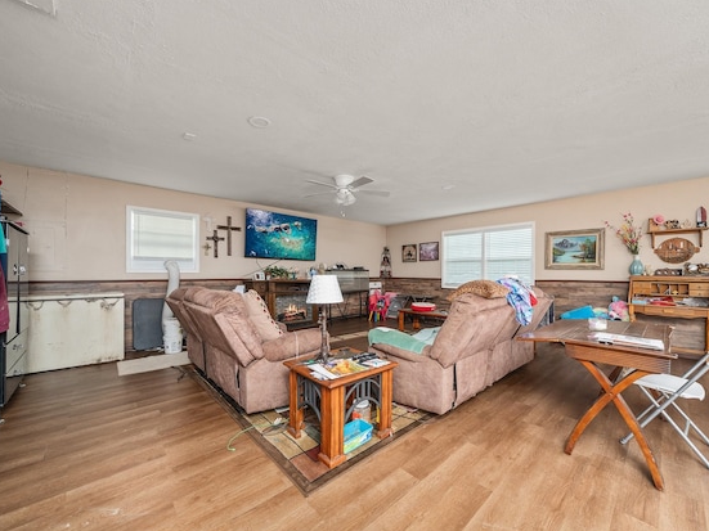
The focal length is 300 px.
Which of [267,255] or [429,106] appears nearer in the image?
[429,106]

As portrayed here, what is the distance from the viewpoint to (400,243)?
810 cm

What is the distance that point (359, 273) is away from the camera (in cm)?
749

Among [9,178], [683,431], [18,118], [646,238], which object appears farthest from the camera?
[646,238]

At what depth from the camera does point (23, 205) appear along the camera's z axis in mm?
3904

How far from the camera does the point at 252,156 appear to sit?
3499 mm

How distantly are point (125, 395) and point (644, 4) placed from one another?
4675 mm

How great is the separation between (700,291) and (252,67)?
5.90 meters

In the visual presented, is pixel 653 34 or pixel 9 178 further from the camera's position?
pixel 9 178

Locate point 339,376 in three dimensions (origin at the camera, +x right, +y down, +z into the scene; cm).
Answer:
(-9, 70, 191)

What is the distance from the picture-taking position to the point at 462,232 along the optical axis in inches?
267

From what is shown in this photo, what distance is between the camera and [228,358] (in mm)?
2716

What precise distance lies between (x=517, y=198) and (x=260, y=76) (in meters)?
4.79

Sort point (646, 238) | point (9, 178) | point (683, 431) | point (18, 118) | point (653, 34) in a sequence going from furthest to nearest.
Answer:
point (646, 238) > point (9, 178) > point (18, 118) > point (683, 431) > point (653, 34)

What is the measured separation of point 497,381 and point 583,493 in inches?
64.8

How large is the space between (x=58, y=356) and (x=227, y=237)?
110 inches

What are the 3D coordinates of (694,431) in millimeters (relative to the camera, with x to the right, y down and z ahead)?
(2556, 1249, 2219)

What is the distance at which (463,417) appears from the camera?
247 cm

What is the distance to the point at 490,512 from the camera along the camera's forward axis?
1.50 meters

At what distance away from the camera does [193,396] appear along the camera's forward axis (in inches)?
115

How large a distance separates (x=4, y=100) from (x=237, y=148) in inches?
66.8

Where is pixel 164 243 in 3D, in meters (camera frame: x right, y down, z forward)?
(-3.08, -0.35, 4.95)

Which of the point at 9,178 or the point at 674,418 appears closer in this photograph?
the point at 674,418
